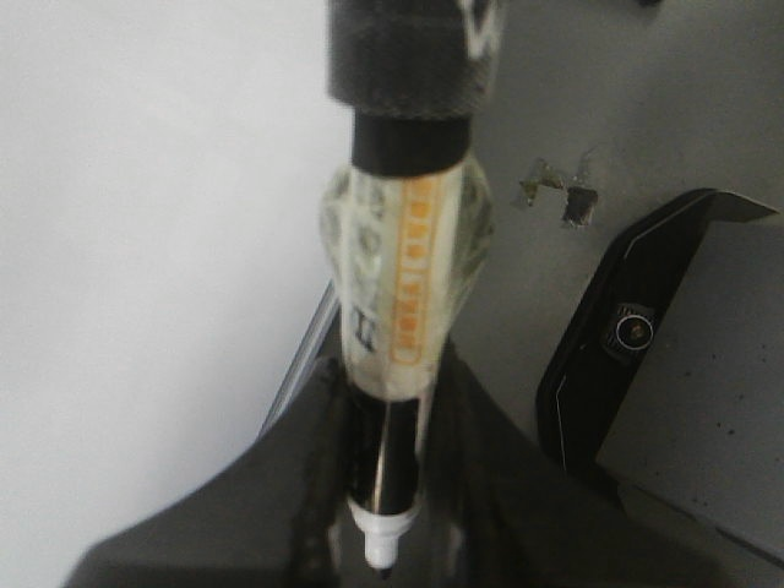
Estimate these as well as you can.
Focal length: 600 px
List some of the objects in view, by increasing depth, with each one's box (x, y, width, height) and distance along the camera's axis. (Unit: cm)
black plastic part: [352, 113, 118, 65]; 7.5 cm
black plastic part: [349, 388, 70, 128]; 10.6 cm
black plastic part: [537, 189, 240, 311]; 91.1 cm

